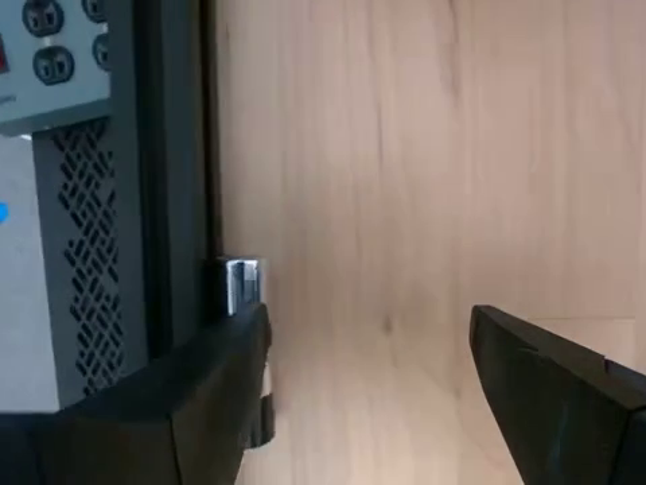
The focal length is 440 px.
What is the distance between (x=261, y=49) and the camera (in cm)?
11.6

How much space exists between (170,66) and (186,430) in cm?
8.0

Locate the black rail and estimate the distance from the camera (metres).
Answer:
(179, 177), 0.103 metres

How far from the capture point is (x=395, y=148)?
0.115m

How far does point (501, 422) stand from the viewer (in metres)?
0.095

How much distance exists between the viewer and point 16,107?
111mm

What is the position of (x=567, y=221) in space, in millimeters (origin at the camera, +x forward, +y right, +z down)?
(112, 64, -5)

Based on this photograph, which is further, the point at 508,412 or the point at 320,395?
the point at 320,395

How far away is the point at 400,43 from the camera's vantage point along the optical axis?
0.112m

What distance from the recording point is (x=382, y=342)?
119 millimetres

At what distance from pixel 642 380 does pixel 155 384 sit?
0.074 metres

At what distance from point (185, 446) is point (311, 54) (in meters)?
0.096

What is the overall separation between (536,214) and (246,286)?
0.253ft

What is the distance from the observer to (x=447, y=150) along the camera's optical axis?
11.3 cm

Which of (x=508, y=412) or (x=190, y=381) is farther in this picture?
(x=508, y=412)

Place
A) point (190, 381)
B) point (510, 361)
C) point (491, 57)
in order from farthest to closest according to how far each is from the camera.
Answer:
1. point (491, 57)
2. point (510, 361)
3. point (190, 381)

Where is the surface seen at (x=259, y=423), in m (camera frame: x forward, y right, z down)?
(0.115, -0.017, 0.048)

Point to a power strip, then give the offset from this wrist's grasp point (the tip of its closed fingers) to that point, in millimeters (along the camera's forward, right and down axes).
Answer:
[39, 55], offset (1, -84, -67)

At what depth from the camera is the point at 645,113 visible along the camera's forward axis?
0.108 m
